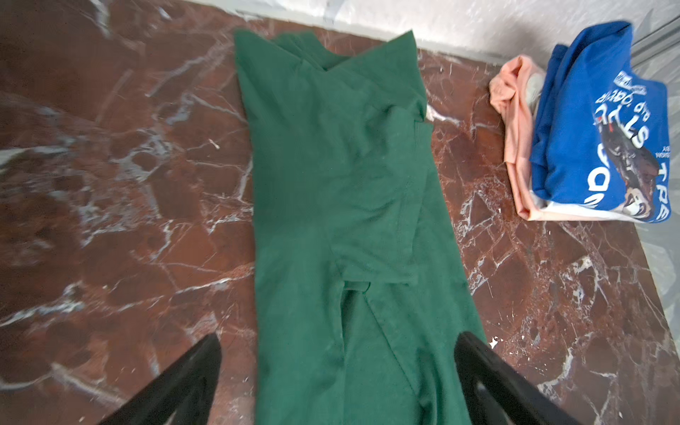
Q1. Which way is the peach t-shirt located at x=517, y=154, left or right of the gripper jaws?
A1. Right

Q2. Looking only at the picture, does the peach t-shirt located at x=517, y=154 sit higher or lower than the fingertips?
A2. Higher

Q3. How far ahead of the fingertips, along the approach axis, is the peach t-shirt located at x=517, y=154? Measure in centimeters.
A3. About 29cm

